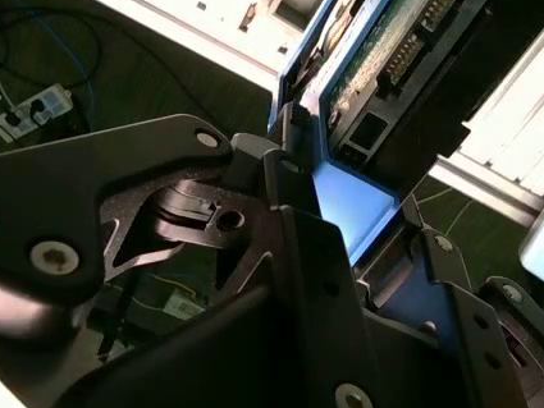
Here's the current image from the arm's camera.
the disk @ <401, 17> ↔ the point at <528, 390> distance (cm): 9.2
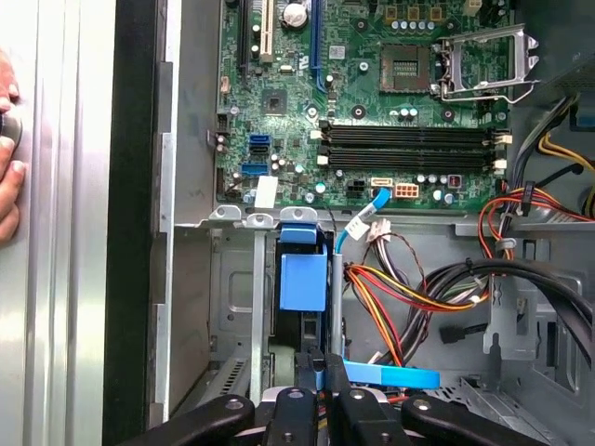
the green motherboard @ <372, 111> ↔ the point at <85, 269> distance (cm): 29.4
